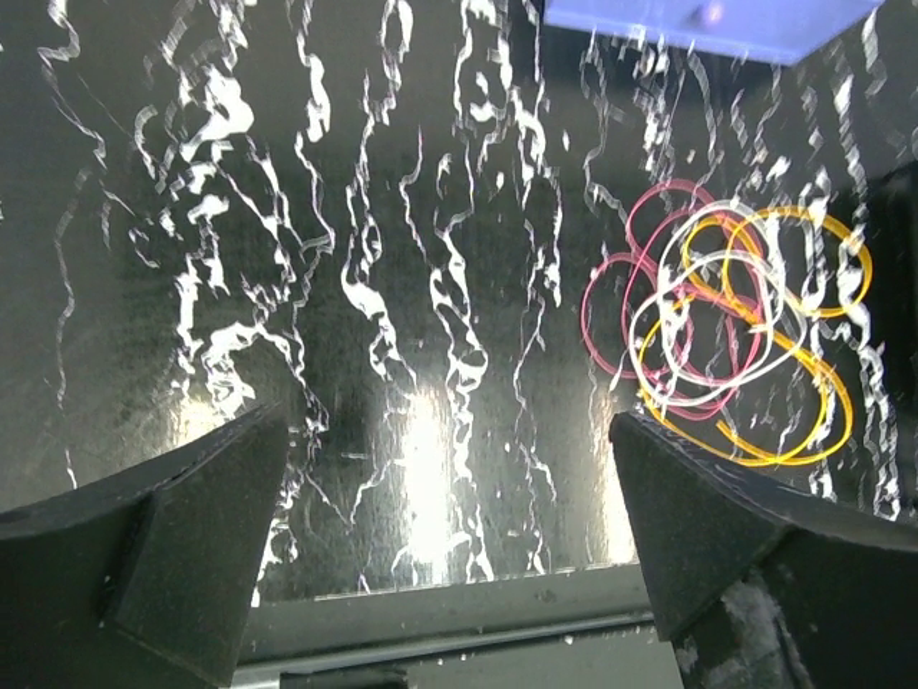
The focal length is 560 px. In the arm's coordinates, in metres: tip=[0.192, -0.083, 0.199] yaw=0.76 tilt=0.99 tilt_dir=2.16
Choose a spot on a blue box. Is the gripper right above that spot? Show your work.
Blue box: at (779, 32)
Going straight down, the gripper lands at: (373, 413)
Gap right in the image ~ 0.292 m
Gap up in the image ~ 0.287 m
Image right, in the arm's axes = (cos(yaw), sin(yaw)) = (cos(0.76), sin(0.76)) = (0.725, 0.689)
Image up, in the arm's axes = (-sin(yaw), cos(yaw)) = (-0.689, 0.725)
Move = gap right * image right + gap up * image up = 0.292 * (0.725, 0.689) + 0.287 * (-0.689, 0.725) = (0.014, 0.409) m
New position = tip + move = (0.192, -0.083) + (0.014, 0.409) = (0.206, 0.326) m
Length of the move = sqrt(0.014**2 + 0.409**2) = 0.409 m
Lined up (within 0.02 m)? 0.409 >= 0.02, so no
